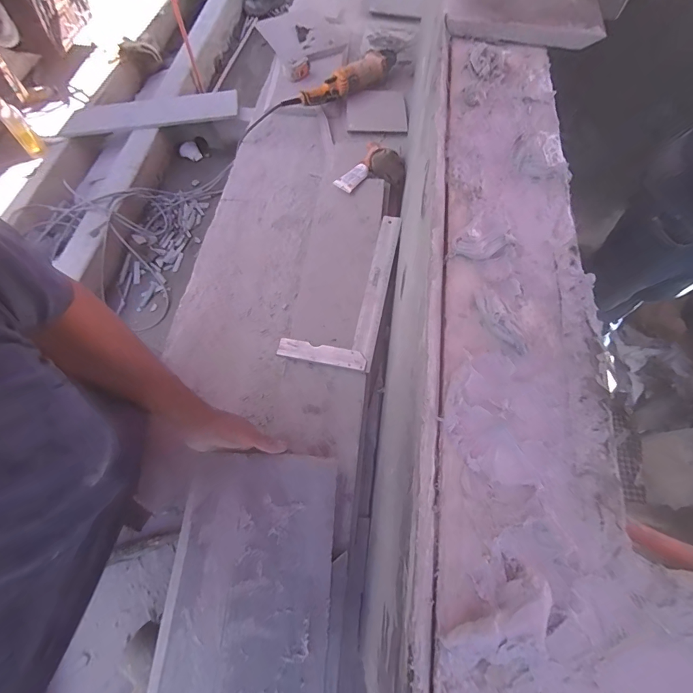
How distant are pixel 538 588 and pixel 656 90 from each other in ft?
4.59

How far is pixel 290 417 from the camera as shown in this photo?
1.976 ft

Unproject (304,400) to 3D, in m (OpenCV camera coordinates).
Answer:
(-0.070, 0.092, 0.614)

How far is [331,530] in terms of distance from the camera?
503 mm

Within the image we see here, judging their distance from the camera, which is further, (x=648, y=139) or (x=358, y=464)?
(x=648, y=139)

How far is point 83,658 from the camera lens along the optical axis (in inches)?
20.72

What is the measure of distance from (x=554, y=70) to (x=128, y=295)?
183.4 cm

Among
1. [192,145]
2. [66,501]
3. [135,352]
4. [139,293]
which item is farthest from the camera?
[192,145]

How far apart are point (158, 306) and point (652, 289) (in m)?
1.88

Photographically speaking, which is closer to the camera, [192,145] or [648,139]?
[648,139]

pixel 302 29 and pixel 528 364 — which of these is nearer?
pixel 528 364

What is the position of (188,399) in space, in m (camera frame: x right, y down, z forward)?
(-0.215, 0.072, 0.498)

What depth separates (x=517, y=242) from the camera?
1.183 feet

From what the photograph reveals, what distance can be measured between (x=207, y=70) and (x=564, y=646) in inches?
117.63

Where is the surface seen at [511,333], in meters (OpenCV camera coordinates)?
(0.139, -0.011, 0.305)

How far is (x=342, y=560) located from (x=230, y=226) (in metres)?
0.75

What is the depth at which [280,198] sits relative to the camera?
92.4 centimetres

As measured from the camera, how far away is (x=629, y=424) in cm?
143.0

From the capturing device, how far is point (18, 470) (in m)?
0.17

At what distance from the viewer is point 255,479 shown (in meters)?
0.53

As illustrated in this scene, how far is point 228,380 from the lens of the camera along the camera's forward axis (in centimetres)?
71.5

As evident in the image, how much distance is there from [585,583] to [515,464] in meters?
0.08

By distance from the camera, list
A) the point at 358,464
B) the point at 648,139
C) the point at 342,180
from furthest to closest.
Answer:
the point at 648,139
the point at 342,180
the point at 358,464
